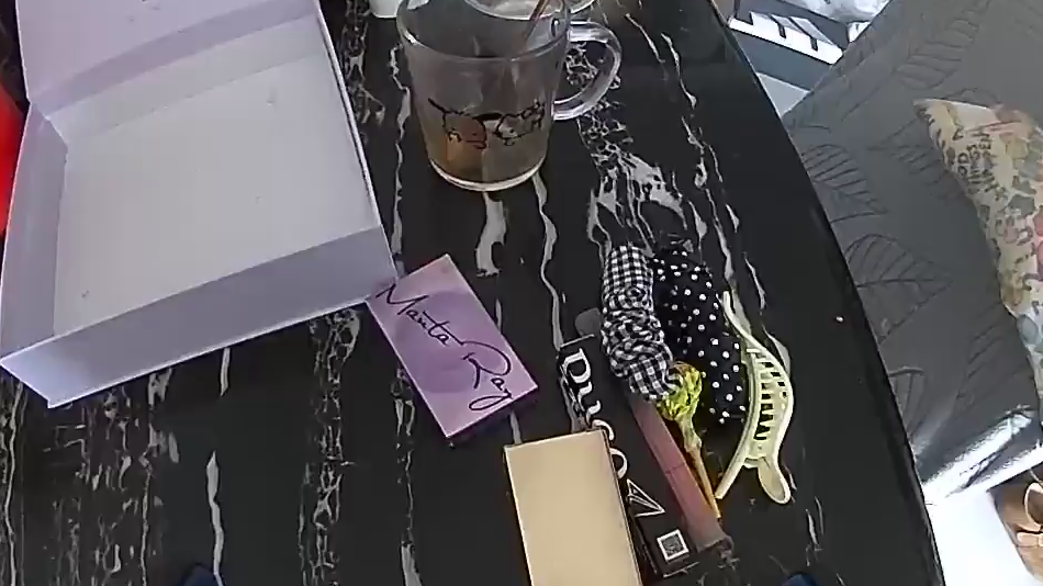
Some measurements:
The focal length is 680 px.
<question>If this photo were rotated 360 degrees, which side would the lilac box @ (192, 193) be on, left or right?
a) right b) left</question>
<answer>b</answer>
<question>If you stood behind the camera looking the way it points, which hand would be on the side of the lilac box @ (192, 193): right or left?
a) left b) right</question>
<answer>a</answer>
